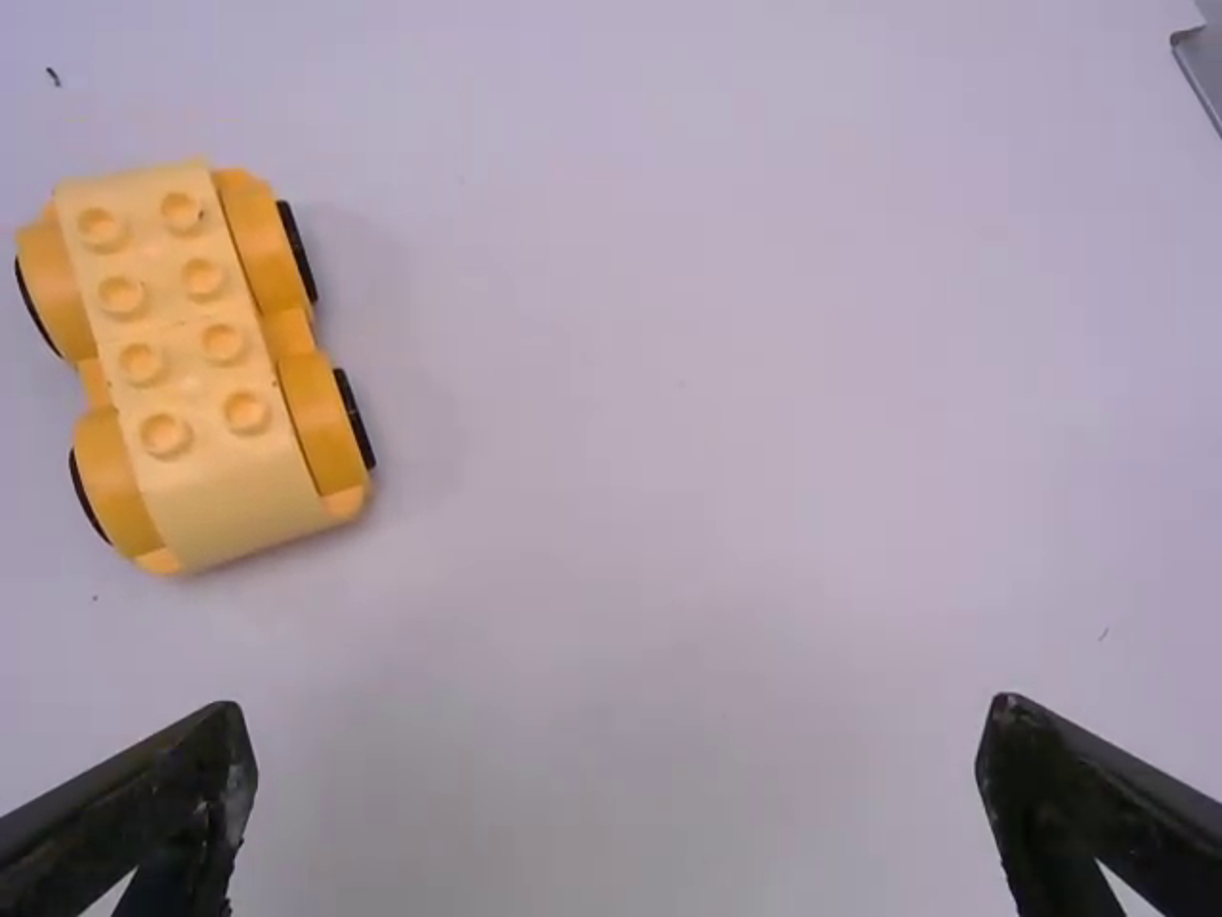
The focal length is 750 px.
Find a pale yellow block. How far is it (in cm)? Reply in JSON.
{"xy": [218, 463], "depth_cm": 15.4}
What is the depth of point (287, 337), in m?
0.176
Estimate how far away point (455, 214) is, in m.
0.220
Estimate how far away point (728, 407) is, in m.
0.227
